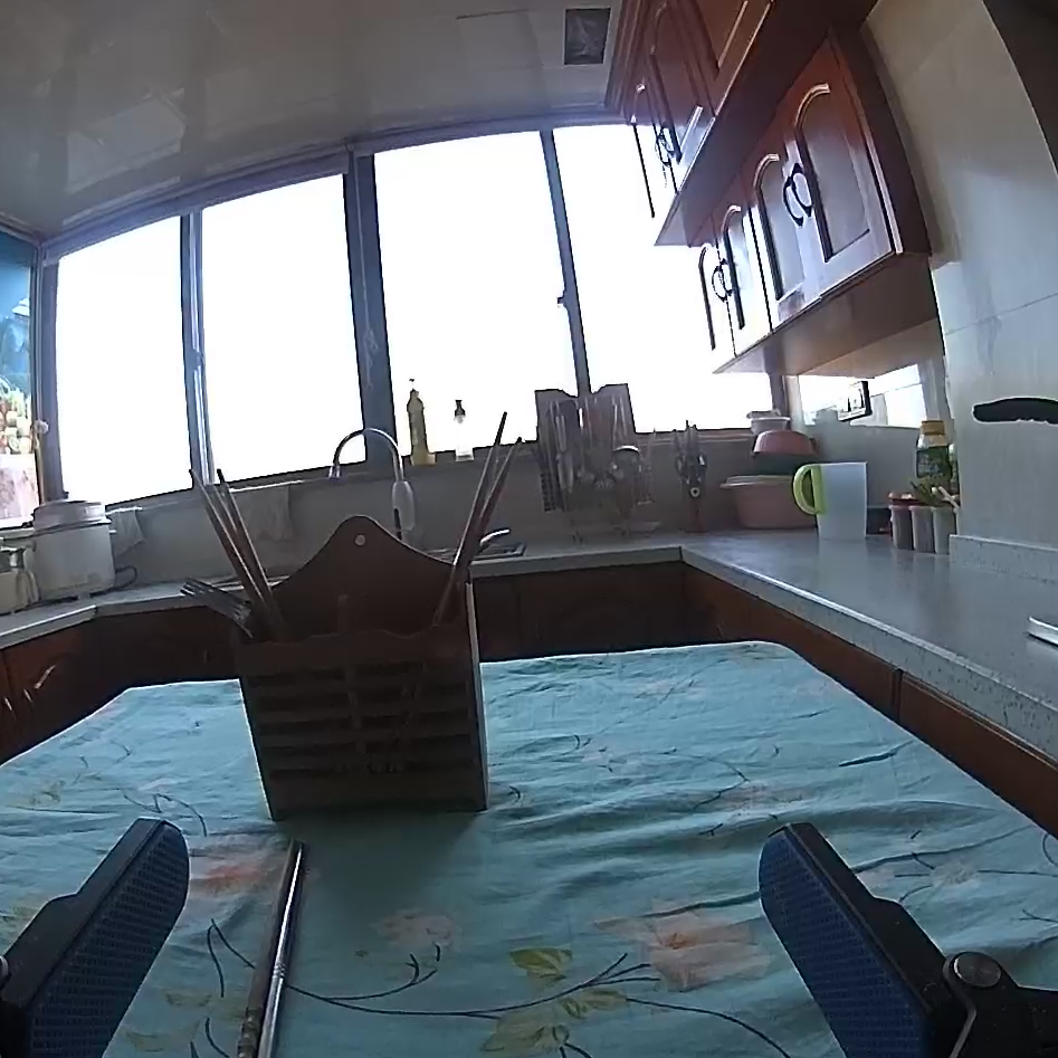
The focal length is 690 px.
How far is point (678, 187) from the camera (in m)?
1.420
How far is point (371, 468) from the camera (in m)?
2.003
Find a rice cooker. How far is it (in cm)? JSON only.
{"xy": [73, 535], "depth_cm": 182.0}
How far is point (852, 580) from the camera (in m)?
0.772
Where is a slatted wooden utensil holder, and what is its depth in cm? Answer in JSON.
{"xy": [364, 712], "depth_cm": 40.7}
